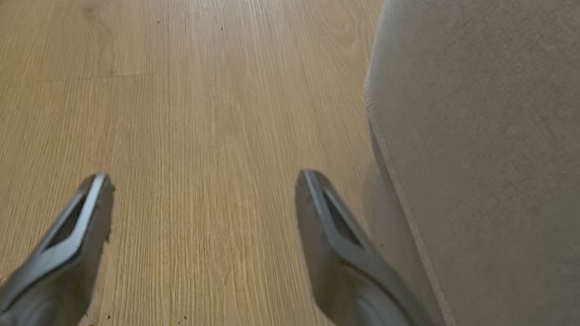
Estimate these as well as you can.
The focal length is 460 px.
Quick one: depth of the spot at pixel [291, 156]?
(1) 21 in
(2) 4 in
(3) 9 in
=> (1)
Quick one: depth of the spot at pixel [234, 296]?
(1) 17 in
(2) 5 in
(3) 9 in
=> (1)
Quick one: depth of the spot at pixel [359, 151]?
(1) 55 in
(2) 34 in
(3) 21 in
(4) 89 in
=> (3)
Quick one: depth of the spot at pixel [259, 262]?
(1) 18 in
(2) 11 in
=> (1)
